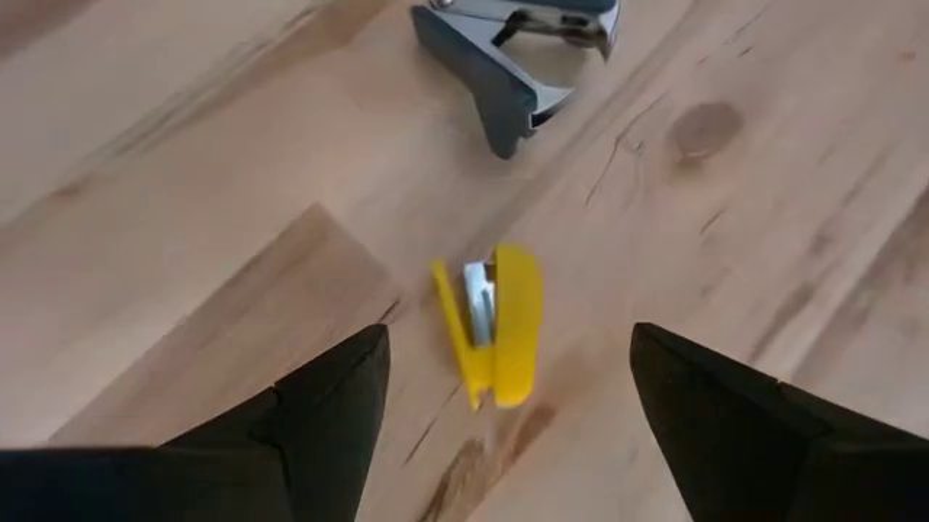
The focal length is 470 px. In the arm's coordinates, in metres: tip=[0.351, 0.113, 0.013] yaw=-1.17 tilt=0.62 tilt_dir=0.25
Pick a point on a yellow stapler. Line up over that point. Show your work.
Yellow stapler: at (494, 326)
Where the gripper would land: (515, 343)
Gap right in the image ≈ -0.005 m
Gap up in the image ≈ 0.004 m
Image right, in the arm's axes = (cos(yaw), sin(yaw)) = (cos(-1.17), sin(-1.17)) = (0.390, -0.921)
Image up, in the arm's axes = (-sin(yaw), cos(yaw)) = (0.921, 0.390)
Move = gap right * image right + gap up * image up = -0.005 * (0.390, -0.921) + 0.004 * (0.921, 0.390) = (0.002, 0.006) m
Goal = tip + move = (0.351, 0.113) + (0.002, 0.006) = (0.353, 0.119) m
Distance to move = sqrt(0.002^2 + 0.006^2) = 0.006 m
Lined up before moving (within 0.02 m)? 0.006 < 0.02, so yes
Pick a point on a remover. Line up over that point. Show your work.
Remover: at (495, 93)
Where the gripper would land: (515, 343)
Gap right in the image ≈ -0.005 m
Gap up in the image ≈ 0.065 m
Image right, in the arm's axes = (cos(yaw), sin(yaw)) = (cos(-1.17), sin(-1.17)) = (0.390, -0.921)
Image up, in the arm's axes = (-sin(yaw), cos(yaw)) = (0.921, 0.390)
Move = gap right * image right + gap up * image up = -0.005 * (0.390, -0.921) + 0.065 * (0.921, 0.390) = (0.058, 0.030) m
Goal = tip + move = (0.351, 0.113) + (0.058, 0.030) = (0.409, 0.143) m
Distance to move = sqrt(0.058^2 + 0.030^2) = 0.065 m
Lined up before moving (within 0.02 m)? 0.065 >= 0.02, so no
